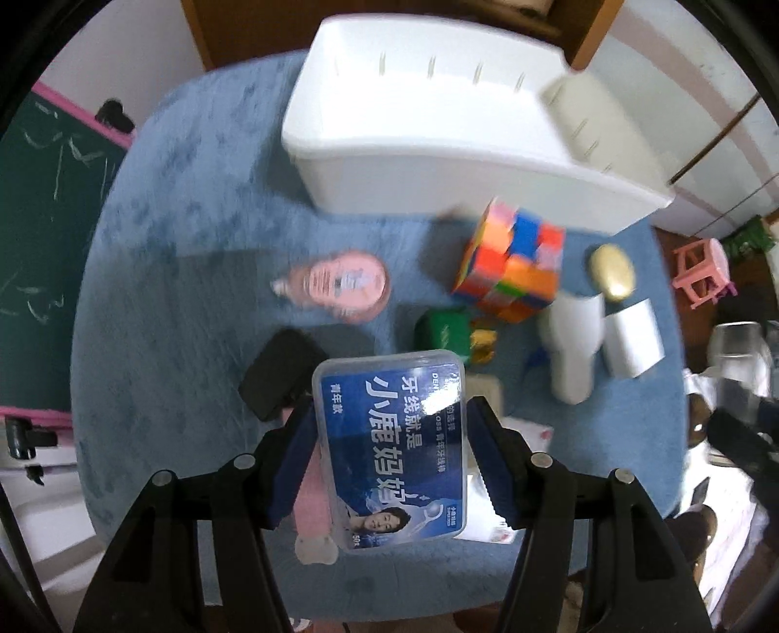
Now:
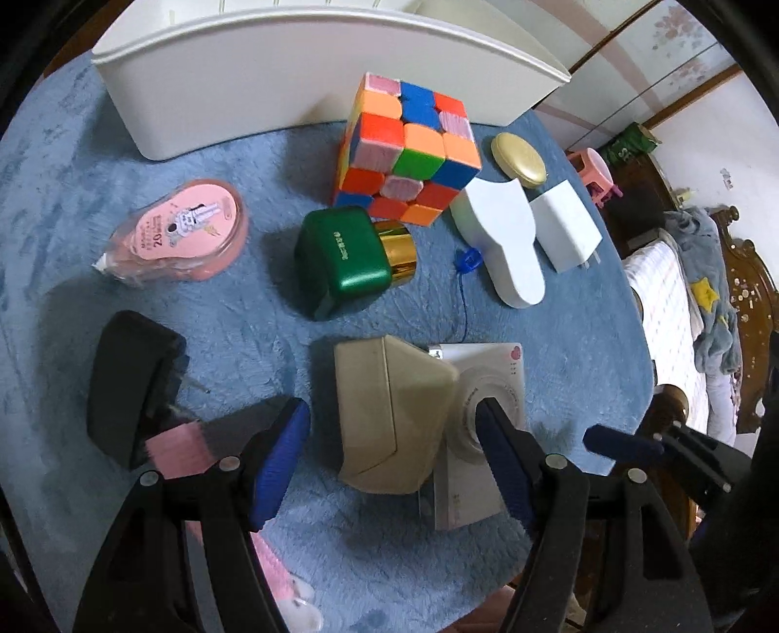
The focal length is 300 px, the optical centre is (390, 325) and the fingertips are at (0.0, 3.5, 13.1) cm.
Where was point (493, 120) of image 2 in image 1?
[599, 232]
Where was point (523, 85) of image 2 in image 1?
[627, 209]
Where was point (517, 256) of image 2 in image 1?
[574, 364]
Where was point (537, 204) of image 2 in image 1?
[608, 321]
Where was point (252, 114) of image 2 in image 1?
[405, 206]
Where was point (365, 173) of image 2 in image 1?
[474, 287]
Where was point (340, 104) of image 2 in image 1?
[472, 211]
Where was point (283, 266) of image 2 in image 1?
[406, 333]
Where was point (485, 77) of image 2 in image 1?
[591, 203]
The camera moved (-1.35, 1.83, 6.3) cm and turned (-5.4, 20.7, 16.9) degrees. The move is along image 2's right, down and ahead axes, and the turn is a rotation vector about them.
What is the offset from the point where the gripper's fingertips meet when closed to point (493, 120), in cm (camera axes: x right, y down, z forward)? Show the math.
Same point in image 1: (599, 232)
Lens distortion: too large to triangulate
Estimated depth ~ 19.4 cm
Right of the camera ~ 8.5 cm
Down from the camera ~ -16.9 cm
From the fingertips = (right, down, depth) - fingertips = (8.5, -16.9, 19.4) - (0.0, 3.5, 13.1) = (8.5, -20.4, 6.3) cm
Between the fingers? no
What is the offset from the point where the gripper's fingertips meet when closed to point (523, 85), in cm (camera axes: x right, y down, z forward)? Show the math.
Same point in image 1: (627, 209)
Lens distortion: too large to triangulate
Estimated depth ~ 14.7 cm
Right of the camera ~ 9.5 cm
Down from the camera ~ -17.2 cm
From the fingertips = (right, down, depth) - fingertips = (9.5, -17.2, 14.7) - (0.0, 3.5, 13.1) = (9.5, -20.7, 1.6) cm
Between the fingers? no
